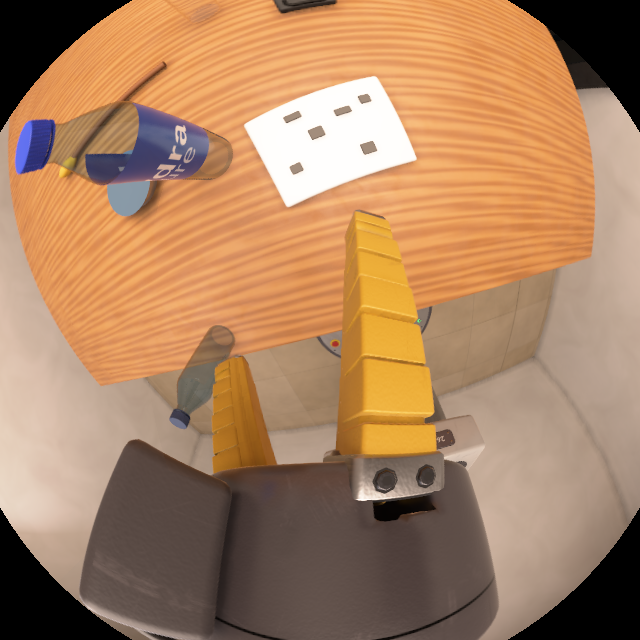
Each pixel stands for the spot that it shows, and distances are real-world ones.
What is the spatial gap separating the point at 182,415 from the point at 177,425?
2.4cm

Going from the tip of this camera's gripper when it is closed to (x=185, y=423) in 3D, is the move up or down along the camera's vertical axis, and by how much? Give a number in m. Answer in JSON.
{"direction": "down", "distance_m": 0.137}

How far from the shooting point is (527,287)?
3.692 ft

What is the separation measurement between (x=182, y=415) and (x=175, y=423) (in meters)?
0.021

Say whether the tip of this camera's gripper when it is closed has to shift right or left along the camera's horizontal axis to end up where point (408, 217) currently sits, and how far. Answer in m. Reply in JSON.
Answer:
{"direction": "right", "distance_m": 0.138}

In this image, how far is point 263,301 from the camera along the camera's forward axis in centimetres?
40.0

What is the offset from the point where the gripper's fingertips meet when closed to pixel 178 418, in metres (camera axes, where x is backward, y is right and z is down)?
(-0.111, -0.206, 0.128)

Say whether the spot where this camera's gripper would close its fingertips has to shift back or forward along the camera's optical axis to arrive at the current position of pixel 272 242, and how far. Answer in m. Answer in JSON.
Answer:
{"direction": "forward", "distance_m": 0.202}

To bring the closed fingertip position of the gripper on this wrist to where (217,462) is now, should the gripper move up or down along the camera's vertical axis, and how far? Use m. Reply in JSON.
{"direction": "down", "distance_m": 0.048}

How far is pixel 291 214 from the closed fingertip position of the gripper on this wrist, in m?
0.256

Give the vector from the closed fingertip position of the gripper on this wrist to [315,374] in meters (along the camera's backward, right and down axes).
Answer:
(-1.363, -0.037, 0.362)

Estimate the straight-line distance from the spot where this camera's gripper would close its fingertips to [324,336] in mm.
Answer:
888

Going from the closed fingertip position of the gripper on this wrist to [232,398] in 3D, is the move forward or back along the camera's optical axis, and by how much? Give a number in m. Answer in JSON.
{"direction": "back", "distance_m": 0.033}

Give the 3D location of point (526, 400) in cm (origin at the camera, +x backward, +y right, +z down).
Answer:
(-123.2, 175.3, 68.3)

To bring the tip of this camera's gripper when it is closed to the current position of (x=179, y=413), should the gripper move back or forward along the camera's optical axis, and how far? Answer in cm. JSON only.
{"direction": "forward", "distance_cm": 11.8}

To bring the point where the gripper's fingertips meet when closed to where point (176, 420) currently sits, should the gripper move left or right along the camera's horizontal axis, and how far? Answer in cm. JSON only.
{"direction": "left", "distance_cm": 21.1}

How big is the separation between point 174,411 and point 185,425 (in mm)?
26

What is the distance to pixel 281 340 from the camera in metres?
0.447

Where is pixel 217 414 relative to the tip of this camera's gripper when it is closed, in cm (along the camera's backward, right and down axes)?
(4.1, -5.8, 3.6)

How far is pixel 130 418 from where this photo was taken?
4.245 feet
